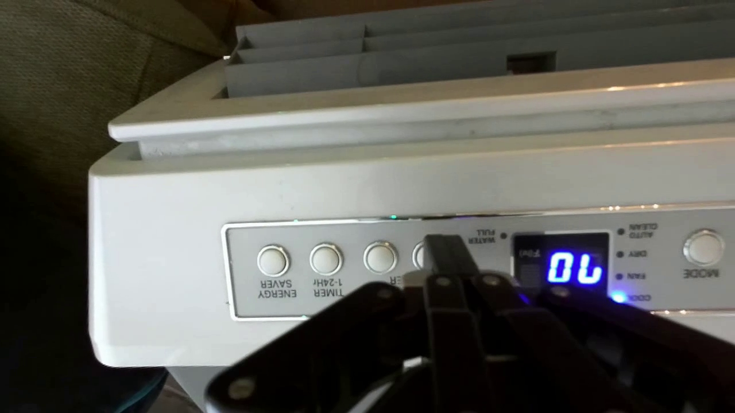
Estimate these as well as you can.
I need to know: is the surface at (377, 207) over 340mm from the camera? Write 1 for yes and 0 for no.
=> 0
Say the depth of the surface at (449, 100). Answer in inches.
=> 7.5in
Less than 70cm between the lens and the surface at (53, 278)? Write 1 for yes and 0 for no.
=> 1
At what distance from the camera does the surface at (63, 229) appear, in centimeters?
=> 32.1cm
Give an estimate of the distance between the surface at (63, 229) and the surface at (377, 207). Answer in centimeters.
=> 27.1cm
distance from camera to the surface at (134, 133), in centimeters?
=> 21.0cm
